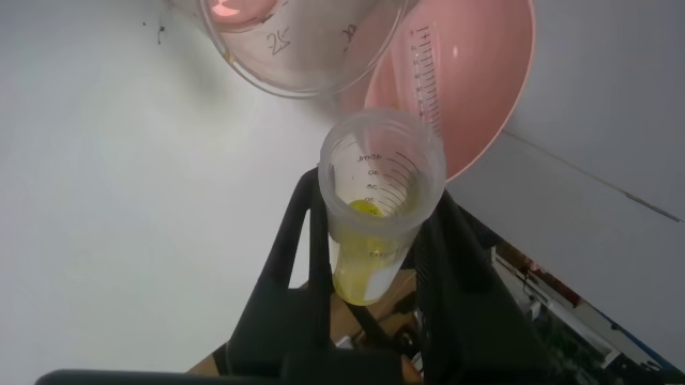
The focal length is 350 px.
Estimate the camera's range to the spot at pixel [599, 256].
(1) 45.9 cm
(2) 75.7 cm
1
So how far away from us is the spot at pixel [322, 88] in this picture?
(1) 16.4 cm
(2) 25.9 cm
2
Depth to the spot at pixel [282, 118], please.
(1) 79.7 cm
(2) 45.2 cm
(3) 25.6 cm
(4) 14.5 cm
3
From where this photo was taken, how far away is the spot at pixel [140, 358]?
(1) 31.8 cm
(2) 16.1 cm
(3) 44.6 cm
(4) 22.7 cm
1
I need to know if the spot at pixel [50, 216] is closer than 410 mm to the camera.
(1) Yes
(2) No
1
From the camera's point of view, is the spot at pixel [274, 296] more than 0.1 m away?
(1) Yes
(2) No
2
